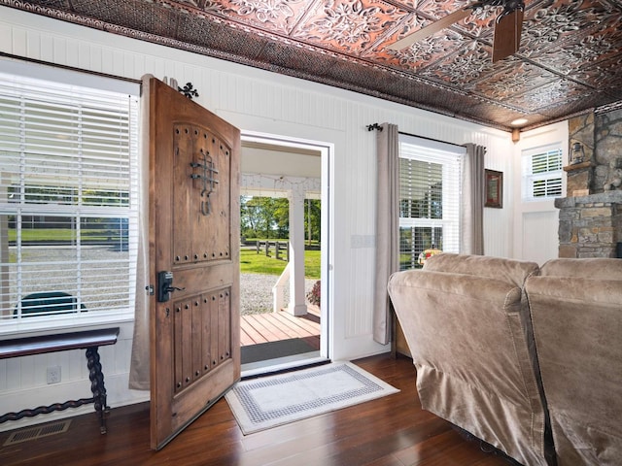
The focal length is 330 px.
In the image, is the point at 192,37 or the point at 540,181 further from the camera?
the point at 540,181

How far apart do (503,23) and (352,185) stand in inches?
73.3

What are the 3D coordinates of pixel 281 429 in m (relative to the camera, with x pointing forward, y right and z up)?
(2.17, -0.19, -1.29)

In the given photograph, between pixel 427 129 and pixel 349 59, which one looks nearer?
pixel 349 59

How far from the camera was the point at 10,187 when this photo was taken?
7.23 feet

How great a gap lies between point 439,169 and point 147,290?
3721mm

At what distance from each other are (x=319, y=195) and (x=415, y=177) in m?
2.11

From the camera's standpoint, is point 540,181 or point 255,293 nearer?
point 540,181

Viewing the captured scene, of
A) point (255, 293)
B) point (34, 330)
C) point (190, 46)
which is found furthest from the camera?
point (255, 293)

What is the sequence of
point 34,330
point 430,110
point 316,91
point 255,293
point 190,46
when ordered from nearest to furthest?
point 34,330 < point 190,46 < point 316,91 < point 430,110 < point 255,293

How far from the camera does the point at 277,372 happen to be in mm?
3074

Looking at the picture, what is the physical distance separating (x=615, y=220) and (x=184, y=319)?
4.68 metres

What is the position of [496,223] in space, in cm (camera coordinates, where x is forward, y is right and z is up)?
(467, 260, 13)

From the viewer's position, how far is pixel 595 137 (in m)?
4.09

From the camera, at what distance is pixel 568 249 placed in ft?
13.4

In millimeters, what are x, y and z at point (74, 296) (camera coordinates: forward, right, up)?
(2385, -1698, -457)

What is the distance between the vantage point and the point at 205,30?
246 cm

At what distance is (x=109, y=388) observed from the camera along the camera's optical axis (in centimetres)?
245

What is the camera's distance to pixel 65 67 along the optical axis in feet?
7.48

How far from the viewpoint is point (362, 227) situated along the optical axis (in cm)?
354

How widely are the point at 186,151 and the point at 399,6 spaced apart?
173 centimetres

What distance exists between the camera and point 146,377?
235cm

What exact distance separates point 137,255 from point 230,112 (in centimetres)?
142
